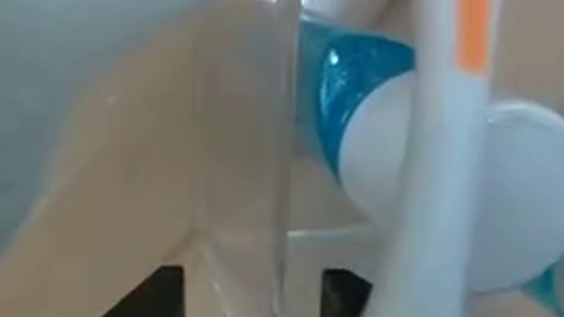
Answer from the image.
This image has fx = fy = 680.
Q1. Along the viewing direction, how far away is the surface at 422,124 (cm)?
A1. 8 cm

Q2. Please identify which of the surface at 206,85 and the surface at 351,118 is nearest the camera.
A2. The surface at 351,118

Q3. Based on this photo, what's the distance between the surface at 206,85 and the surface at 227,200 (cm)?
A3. 3 cm

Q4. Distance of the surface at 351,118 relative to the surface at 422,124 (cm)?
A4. 3 cm

